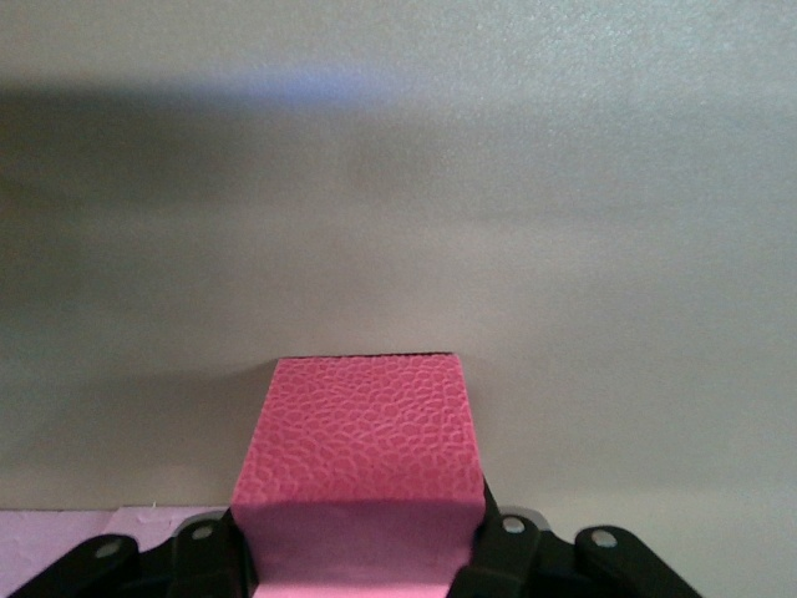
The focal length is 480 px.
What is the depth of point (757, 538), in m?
0.213
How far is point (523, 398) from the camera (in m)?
0.175
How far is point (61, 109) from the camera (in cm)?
12.8
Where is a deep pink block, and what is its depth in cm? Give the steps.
Pixel: (361, 486)
Edge pixels: (241, 475), (480, 468)
Size in pixels = √((480 − 241)² + (475 − 468)²) = 239 px
Actual size ≈ 5.9 cm
Depth = focal length × actual size ÷ size in pixels = 480 × 5.9 ÷ 239 = 11.8 cm
